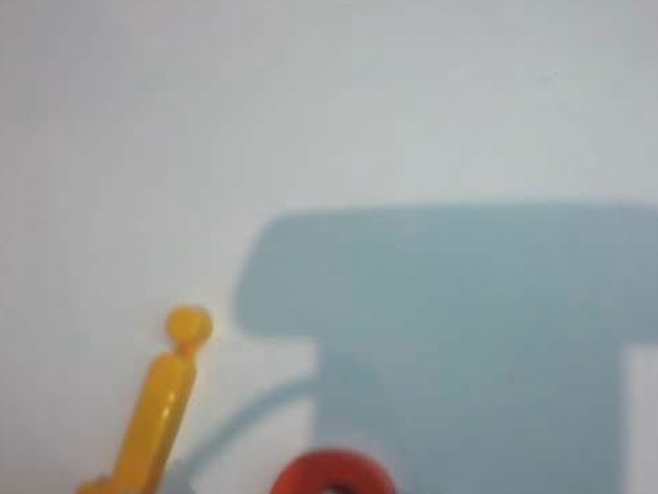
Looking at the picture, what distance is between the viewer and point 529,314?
0.348 ft

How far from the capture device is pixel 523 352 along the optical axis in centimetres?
10.5

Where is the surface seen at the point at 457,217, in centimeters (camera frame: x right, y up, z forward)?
(2.4, 0.5, 11.3)

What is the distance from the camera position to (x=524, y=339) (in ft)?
0.345

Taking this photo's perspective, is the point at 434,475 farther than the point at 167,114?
No

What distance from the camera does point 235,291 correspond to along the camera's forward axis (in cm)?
12.0

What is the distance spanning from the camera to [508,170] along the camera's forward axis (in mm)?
113

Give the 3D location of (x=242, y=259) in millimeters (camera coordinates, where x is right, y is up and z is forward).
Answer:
(-17, -3, 121)

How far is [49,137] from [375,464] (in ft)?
0.325

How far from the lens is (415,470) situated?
10.4 centimetres

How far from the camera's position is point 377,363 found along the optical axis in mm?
110

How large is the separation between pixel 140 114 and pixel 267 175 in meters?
0.033

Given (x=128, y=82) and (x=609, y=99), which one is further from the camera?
(x=128, y=82)

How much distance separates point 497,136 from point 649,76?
1.11 inches

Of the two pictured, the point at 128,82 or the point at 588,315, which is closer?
the point at 588,315

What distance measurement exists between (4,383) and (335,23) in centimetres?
10.0

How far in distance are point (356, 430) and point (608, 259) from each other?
0.053 m

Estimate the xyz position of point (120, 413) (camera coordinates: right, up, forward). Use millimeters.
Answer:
(-40, -32, 119)

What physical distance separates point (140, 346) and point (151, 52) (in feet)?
0.211

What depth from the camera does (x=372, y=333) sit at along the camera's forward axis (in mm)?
112

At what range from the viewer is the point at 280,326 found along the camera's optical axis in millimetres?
116
